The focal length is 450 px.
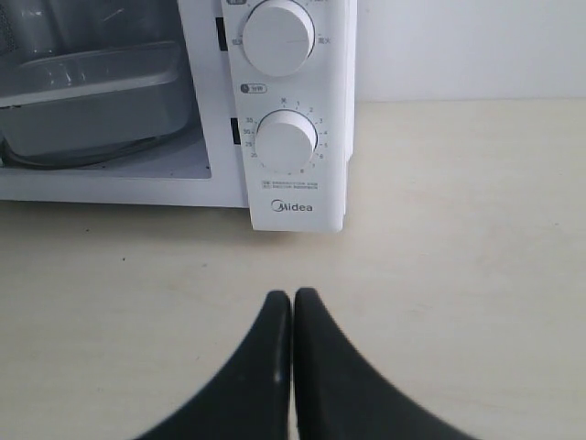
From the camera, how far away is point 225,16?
0.968 feet

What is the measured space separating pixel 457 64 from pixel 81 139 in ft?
1.570

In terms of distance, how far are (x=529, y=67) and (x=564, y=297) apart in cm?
37.9

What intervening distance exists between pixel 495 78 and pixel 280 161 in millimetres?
421

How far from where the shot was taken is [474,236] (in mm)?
406

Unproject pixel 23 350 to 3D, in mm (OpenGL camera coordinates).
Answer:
(-197, -110, -335)

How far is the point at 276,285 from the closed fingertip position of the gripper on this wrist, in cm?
25.5

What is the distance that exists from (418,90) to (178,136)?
1.171 feet

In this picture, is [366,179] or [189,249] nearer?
[189,249]

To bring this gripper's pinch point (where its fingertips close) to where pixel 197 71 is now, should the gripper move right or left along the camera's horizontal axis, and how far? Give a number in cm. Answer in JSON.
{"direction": "left", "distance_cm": 6.7}

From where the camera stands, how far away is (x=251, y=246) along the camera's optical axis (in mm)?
415

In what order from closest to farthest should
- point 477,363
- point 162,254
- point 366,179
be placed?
point 477,363 → point 162,254 → point 366,179

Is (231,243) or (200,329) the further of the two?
(231,243)

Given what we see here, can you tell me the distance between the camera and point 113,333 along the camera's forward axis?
342 millimetres

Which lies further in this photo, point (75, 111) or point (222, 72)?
point (75, 111)

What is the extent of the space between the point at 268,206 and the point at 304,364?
300mm

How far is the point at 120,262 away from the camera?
40.8 centimetres

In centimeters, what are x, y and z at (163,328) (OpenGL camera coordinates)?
(-9.7, -9.6, -34.2)

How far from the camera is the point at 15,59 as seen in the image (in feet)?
1.890

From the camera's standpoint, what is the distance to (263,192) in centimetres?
37.5

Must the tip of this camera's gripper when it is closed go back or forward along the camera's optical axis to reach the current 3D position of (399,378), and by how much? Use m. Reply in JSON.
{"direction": "forward", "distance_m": 0.176}

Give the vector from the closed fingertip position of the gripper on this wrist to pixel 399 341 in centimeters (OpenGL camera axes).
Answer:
(7.7, -6.7, -19.9)

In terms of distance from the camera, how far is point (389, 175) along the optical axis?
500 mm

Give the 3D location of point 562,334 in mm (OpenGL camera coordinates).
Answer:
(188, -92, -316)

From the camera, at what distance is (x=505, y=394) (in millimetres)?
282

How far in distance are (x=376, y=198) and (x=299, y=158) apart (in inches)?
6.12

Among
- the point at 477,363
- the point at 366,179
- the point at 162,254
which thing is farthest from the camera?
the point at 366,179
